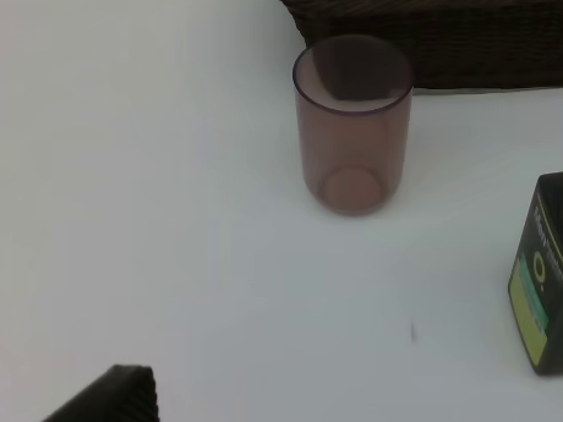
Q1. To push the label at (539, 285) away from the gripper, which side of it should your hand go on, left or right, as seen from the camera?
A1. Left

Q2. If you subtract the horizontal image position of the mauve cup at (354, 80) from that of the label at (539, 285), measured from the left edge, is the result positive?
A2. Yes

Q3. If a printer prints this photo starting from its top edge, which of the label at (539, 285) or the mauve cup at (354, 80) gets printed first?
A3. The mauve cup

